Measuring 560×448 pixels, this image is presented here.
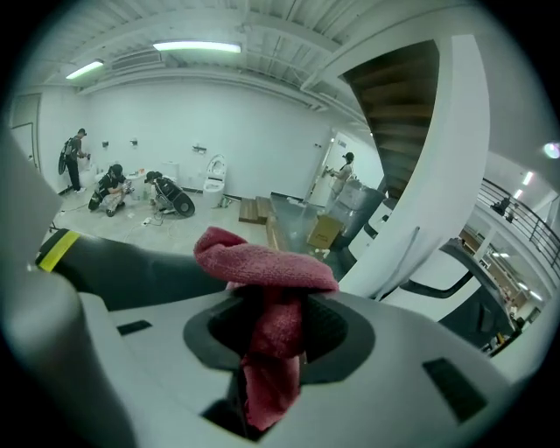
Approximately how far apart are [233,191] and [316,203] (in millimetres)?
2314

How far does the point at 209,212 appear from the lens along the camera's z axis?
2451 millimetres

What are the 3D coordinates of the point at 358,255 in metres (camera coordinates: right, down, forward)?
(1.010, 0.442, 1.480)

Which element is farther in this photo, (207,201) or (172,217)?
(207,201)

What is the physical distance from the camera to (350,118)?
2396 mm

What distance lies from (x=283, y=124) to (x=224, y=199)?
211.2cm

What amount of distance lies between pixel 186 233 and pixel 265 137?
96.75 inches

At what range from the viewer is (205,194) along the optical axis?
2.49 metres

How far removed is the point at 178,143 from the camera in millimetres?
2225

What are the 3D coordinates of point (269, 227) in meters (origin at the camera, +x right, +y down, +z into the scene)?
(-0.139, 0.125, 2.299)

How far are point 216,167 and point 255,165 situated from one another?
86.0 centimetres

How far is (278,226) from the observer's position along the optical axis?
2.28 metres

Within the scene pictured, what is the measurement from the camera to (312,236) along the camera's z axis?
1.92 metres

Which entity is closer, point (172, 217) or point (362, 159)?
point (172, 217)

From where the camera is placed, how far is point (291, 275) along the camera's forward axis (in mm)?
81

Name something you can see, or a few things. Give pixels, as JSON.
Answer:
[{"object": "cloth", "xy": [268, 268]}]

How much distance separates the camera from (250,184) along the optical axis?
3.10 metres

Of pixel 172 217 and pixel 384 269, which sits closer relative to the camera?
pixel 384 269
